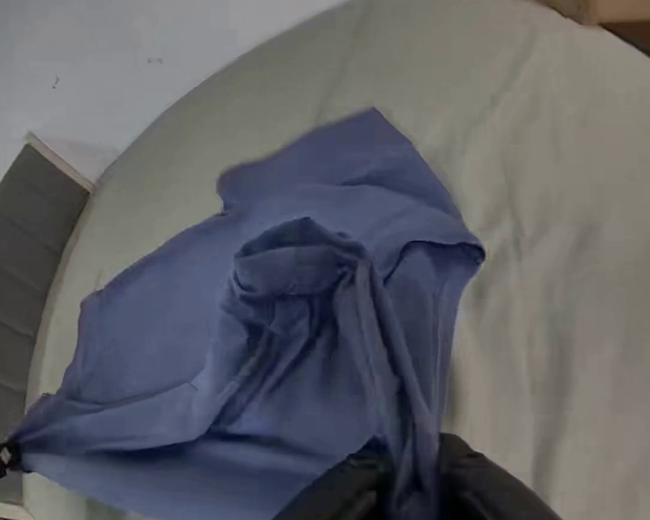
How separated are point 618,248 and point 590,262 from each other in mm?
25

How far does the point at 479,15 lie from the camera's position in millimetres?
427

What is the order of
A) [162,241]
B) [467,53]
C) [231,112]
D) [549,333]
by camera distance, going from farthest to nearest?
[231,112] > [162,241] > [467,53] > [549,333]

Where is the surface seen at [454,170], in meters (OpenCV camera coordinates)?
(0.108, -0.079, 0.274)

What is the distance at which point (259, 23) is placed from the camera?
33.51 inches

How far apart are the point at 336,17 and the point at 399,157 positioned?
0.643 meters

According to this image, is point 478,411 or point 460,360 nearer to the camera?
point 478,411

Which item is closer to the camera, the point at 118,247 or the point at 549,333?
the point at 549,333

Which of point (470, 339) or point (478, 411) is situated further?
point (470, 339)

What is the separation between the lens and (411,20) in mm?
513

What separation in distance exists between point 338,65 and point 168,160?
40.3cm

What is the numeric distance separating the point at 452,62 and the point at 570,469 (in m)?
0.447

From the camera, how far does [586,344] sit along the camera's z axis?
15.6cm

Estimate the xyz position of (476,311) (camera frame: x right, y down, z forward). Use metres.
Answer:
(0.097, 0.033, 0.204)

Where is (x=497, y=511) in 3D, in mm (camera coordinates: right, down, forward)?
(32, 51, 50)

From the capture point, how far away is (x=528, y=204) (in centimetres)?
22.3

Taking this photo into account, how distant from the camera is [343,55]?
52.8 cm

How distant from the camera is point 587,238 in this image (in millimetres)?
186

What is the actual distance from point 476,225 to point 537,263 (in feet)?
0.184

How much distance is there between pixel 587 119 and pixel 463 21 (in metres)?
0.321

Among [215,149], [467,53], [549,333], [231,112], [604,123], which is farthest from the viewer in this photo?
[231,112]

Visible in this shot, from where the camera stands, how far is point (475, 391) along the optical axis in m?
0.179

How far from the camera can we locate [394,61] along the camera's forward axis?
43.6 centimetres
